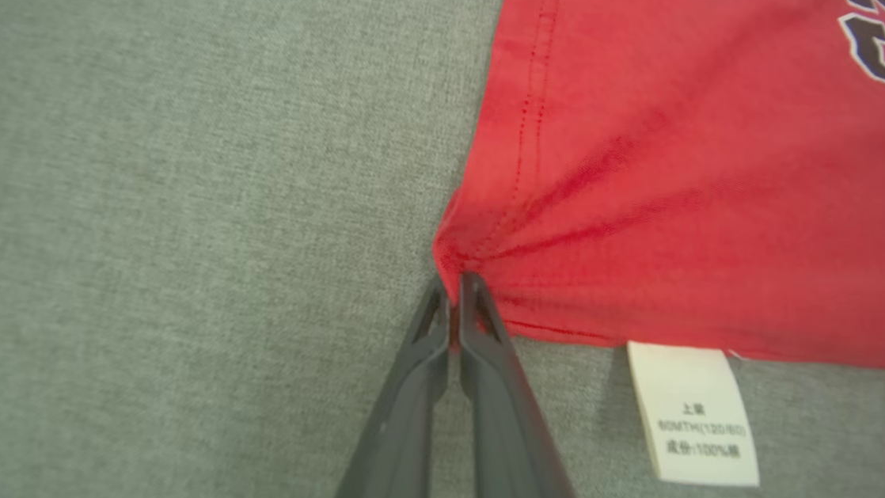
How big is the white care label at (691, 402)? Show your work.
True size: about 3.2 cm
Endpoints: (679, 347), (709, 485)
Size in pixels = sqrt((709 - 679)^2 + (485 - 347)^2) = 141 px
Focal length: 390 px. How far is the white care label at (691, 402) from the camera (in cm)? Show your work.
Distance from the camera = focal length * true size / size in pixels = 390 * 3.2 / 141 = 8.9 cm
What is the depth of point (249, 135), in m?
0.098
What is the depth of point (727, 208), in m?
0.110
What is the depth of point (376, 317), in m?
0.092
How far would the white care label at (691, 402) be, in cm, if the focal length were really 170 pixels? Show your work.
Distance from the camera = focal length * true size / size in pixels = 170 * 3.2 / 141 = 3.9 cm
